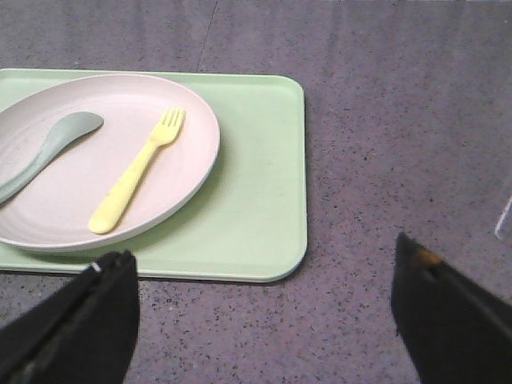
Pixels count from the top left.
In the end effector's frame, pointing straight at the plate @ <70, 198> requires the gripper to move down.
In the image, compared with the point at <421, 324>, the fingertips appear higher.
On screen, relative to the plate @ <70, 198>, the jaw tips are lower.
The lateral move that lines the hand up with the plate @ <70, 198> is 16.4 cm to the left.
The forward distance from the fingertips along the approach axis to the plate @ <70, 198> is 24.8 cm.
